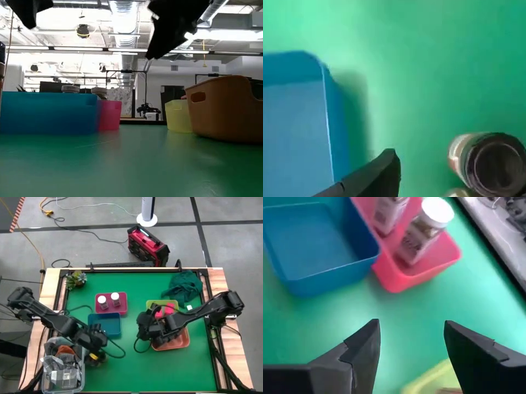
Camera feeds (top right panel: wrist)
When the spot at pixel (351,55) and the dark round tins at (491,162) are compared by distance to the camera, the closer is the dark round tins at (491,162).
The spot at pixel (265,120) is at a depth of 10.6 inches.
Between the spot at pixel (432,47) and the spot at pixel (498,195), the nearer to the camera turns out to be the spot at pixel (498,195).
The estimated depth of the spot at pixel (491,63) from the camera is 10.3 inches.
The spot at pixel (268,70) and the spot at pixel (432,47) sit about 5.9 inches from each other.
